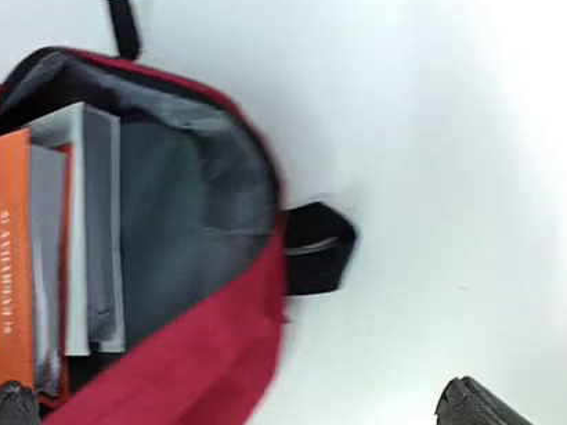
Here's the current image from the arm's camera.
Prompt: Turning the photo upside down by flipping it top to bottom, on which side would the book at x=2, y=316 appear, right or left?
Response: left

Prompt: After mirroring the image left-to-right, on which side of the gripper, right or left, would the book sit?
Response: right

